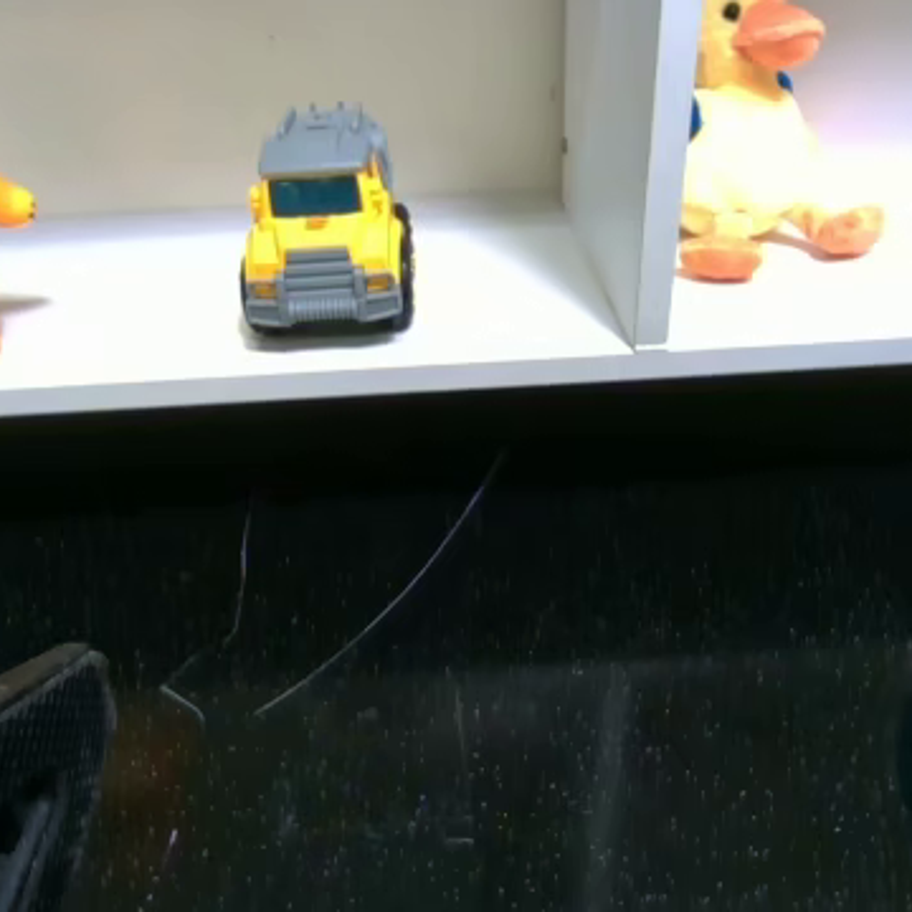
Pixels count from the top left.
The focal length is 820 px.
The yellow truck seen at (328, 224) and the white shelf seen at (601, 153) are 12 centimeters apart.
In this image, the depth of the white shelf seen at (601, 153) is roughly 34 centimeters.
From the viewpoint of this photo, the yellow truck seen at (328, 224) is 29 centimeters away.
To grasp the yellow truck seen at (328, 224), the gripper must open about 6 centimeters.
